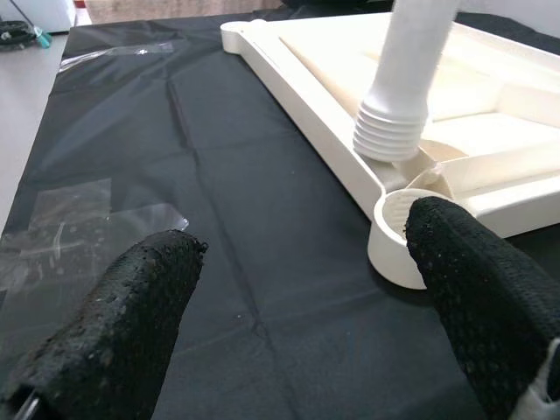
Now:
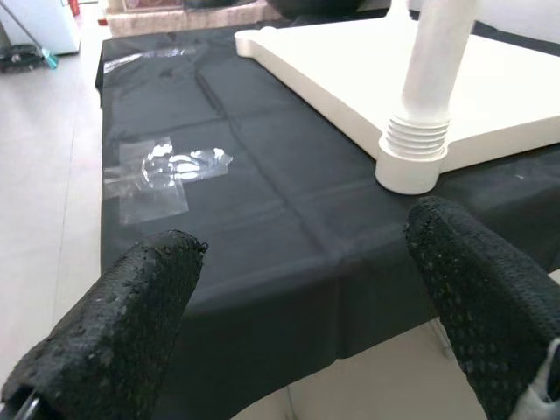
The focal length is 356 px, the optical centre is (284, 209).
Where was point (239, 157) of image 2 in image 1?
[199, 220]
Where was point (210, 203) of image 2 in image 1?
hidden
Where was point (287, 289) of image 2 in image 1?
out of view
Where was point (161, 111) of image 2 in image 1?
[110, 136]
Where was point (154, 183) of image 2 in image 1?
[66, 267]
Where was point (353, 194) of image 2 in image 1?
[355, 303]
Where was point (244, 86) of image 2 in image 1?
[224, 100]
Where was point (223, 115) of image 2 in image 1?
[189, 145]
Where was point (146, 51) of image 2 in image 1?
[115, 45]
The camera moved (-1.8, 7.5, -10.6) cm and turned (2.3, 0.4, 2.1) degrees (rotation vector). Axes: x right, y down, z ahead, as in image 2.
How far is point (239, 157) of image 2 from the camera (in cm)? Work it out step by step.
Match in image 1: (199, 220)
Lens distortion: small
Without the rotation = (199, 220) rotated by (-2.3, -0.4, -2.1) degrees = (197, 238)
Parallax in y = 238 - 157 = 81 px
Pixels from centre = 238 - 209 = 29 px
Depth = (focal length · move down - pixels from centre · move ahead) / parallax = (356 · 7.5 - 29 · (-10.6)) / 81 = (2670 - (-307.4)) / 81 = 2977.4 / 81 = 36.8 cm
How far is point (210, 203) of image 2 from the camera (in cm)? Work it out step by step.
Match in image 1: hidden, so can't triangulate
Depth by eye ≈ 30.4 cm
